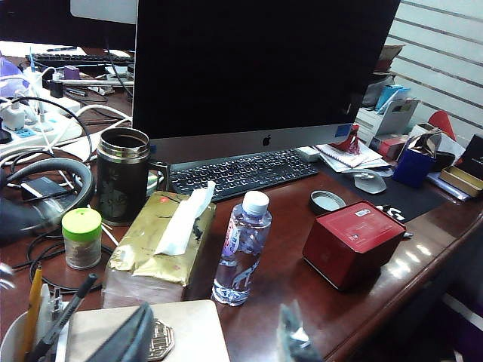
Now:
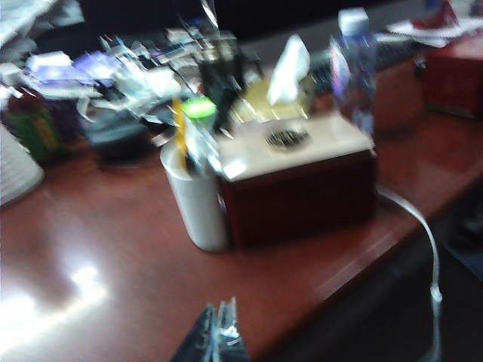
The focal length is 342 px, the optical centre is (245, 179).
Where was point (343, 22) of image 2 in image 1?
[245, 198]
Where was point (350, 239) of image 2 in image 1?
out of view
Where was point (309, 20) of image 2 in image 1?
[231, 128]
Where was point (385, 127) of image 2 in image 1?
[263, 274]
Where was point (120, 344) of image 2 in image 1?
out of view
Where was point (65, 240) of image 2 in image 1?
out of view
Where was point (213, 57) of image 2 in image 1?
[117, 157]
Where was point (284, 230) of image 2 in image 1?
out of view
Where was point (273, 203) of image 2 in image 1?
out of view
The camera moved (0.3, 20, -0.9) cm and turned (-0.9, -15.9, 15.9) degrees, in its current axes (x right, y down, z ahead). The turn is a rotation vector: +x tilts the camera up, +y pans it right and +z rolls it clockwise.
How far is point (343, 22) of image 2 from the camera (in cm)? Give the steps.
Match in image 1: (245, 198)
Lens distortion: small
Without the rotation = (245, 198) rotated by (0.9, 15.9, -15.9) degrees = (346, 179)
Parallax in y = 179 − 22 = 157 px
Pixels from centre = 179 − 179 = 0 px
Depth = (focal length × move down − pixels from centre × move ahead) ÷ parallax = (342 × 20 − 0 × (-0.9)) ÷ 157 = (6840 − 0) ÷ 157 = 6840 ÷ 157 = 43.6 cm
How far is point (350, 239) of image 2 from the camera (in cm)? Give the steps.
Match in image 1: out of view, so can't triangulate
Estimated depth ≈ 35.2 cm
